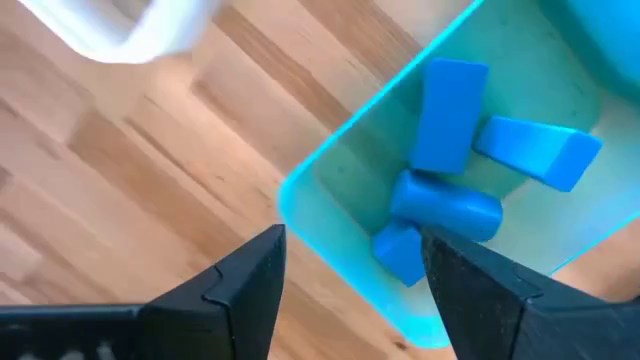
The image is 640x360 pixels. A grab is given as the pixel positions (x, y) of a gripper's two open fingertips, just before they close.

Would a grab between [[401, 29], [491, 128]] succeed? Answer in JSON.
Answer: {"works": false, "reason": "blocked"}

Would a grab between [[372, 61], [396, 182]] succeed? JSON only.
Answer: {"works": true}

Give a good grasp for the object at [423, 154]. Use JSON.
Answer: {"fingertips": [[383, 153], [475, 53]]}

